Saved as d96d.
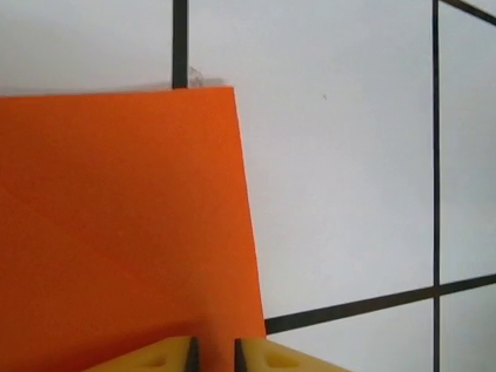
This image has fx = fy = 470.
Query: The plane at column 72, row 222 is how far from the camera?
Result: 8.1 cm
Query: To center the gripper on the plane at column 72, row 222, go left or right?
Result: left
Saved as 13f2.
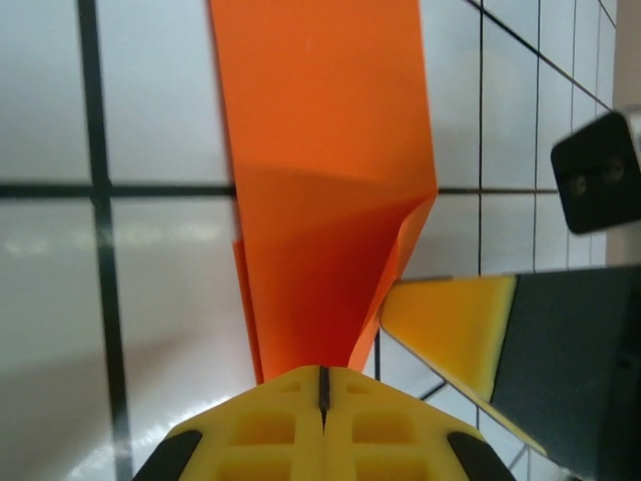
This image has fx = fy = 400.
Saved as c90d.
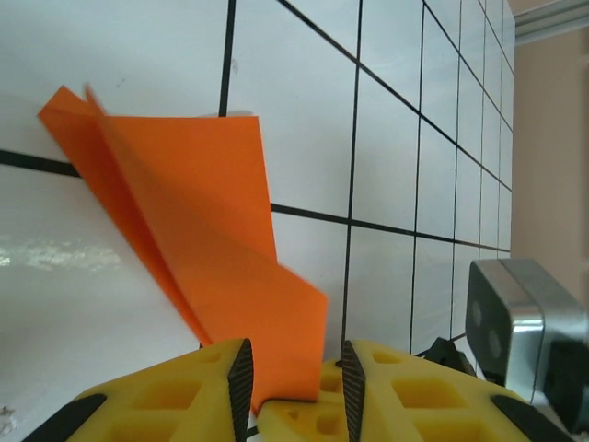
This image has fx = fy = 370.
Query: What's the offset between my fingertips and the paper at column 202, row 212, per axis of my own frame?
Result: left: 3.6 cm, up: 1.4 cm and forward: 5.9 cm
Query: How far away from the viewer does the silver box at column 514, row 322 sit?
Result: 11.5 cm
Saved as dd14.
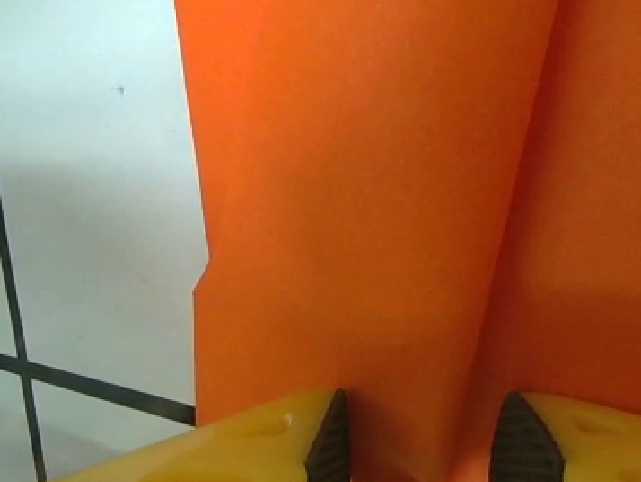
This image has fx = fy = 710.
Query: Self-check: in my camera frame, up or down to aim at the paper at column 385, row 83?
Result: up
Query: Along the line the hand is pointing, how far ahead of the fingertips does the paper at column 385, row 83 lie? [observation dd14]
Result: 0.7 cm
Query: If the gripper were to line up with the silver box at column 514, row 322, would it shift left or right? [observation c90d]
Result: right
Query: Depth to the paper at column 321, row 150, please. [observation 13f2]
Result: 13.4 cm
